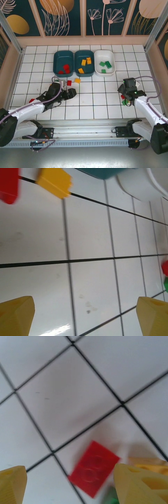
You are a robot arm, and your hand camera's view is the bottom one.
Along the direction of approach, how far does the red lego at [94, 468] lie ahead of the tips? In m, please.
around 0.032 meters
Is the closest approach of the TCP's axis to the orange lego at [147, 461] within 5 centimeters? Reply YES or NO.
NO
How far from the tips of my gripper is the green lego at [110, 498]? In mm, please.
around 69 millimeters
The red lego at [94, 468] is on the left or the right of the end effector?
right
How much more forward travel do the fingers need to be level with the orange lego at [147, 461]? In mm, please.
around 30 millimeters
